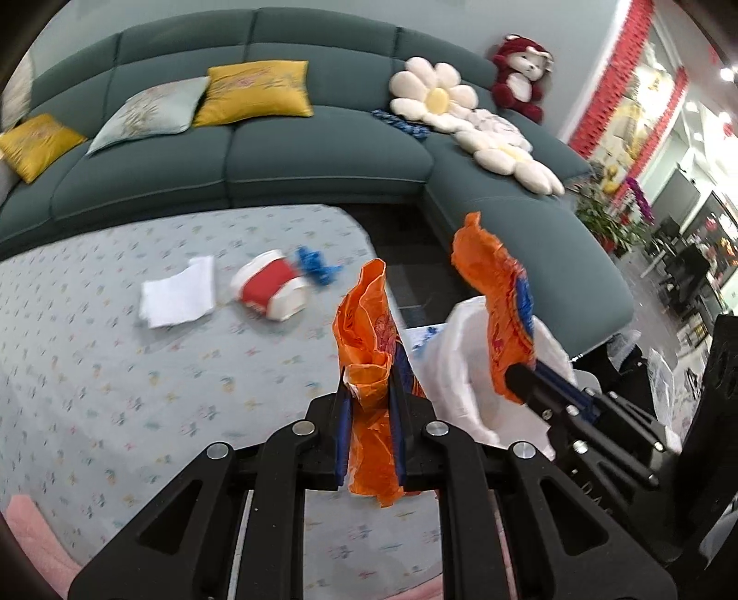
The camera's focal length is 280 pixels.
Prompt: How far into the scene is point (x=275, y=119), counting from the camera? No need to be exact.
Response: 0.79 m

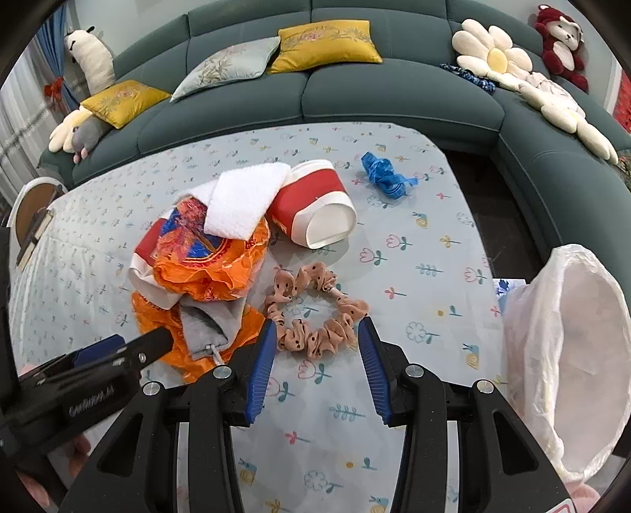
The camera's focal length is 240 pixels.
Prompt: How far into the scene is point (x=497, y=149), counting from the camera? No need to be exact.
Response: 0.60 m

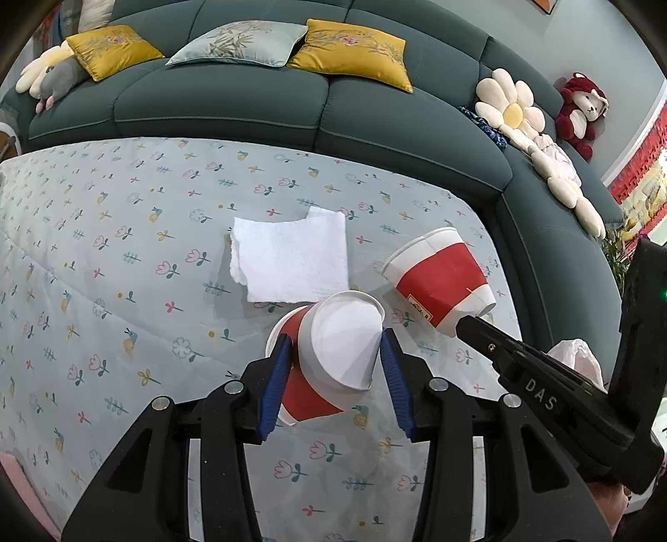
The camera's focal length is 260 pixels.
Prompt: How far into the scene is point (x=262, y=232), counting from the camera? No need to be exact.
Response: 0.24 m

